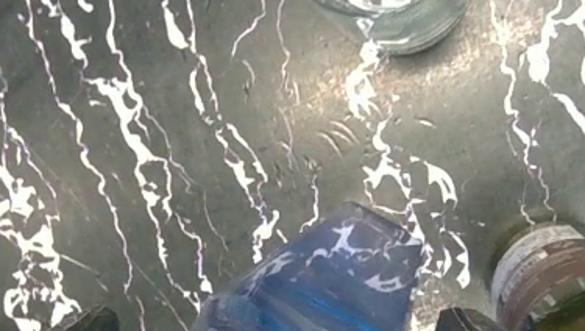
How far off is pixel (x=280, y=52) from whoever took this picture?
43.4 cm

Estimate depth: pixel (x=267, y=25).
43.5 cm

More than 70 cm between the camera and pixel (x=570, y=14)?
No

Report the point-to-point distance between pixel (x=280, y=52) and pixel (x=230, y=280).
15.1 cm

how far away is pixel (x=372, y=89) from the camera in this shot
42.3 cm

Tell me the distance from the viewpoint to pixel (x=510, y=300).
29.4 cm

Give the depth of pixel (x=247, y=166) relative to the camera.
44.3 cm

